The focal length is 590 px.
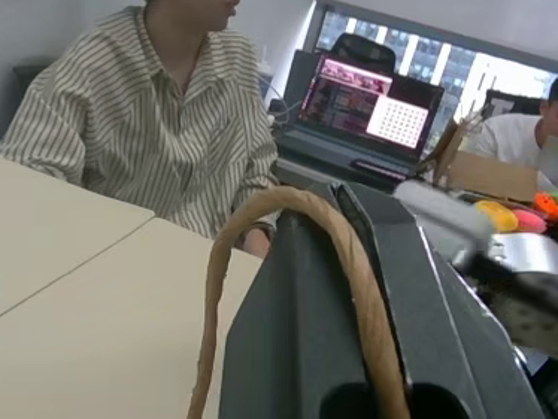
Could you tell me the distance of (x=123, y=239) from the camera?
2.117ft

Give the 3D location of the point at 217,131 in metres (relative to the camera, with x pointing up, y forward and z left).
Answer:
(0.151, 1.144, 0.123)

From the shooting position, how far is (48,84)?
1021 mm

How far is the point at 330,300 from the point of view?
0.067 meters

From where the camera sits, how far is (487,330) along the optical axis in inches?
2.74

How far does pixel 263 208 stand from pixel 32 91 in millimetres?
1039

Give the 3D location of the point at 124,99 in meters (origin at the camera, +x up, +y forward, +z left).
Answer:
(0.200, 1.057, 0.283)

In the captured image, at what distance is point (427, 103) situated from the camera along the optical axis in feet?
4.699

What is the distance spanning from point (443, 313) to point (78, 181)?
3.278ft

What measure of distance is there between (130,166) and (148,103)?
0.128 meters

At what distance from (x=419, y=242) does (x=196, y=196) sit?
111.4 cm

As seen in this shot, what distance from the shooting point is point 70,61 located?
1.061m

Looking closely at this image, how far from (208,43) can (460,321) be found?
42.81 inches

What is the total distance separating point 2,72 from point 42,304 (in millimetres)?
695

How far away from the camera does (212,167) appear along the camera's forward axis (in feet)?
3.843

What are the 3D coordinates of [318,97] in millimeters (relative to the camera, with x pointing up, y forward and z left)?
(292, 1529, -100)

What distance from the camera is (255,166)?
1.221 metres

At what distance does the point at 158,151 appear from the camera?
109.3cm
